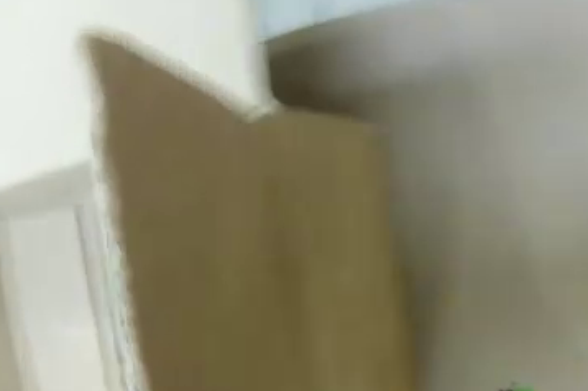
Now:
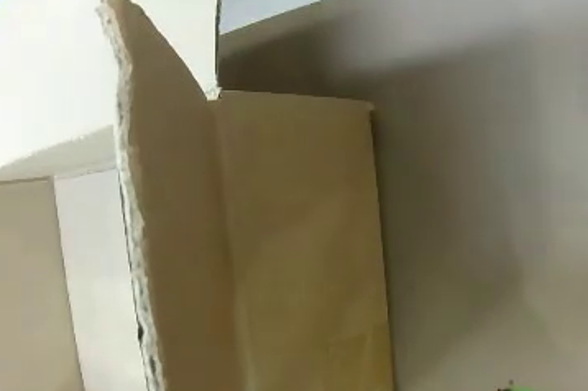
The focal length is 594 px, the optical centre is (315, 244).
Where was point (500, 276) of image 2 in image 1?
[513, 283]
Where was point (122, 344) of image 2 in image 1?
out of view
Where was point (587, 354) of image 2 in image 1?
out of view
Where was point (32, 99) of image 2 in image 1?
out of view
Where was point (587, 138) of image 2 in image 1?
out of view
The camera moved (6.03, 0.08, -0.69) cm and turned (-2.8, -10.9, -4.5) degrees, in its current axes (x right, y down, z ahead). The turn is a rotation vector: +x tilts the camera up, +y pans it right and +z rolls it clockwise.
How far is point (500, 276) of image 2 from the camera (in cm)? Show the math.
Same point in image 1: (513, 283)
Lens distortion: too large to triangulate
Estimated depth ≈ 25.8 cm
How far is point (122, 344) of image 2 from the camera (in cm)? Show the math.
Same point in image 1: out of view, so can't triangulate
Estimated depth ≈ 46.7 cm
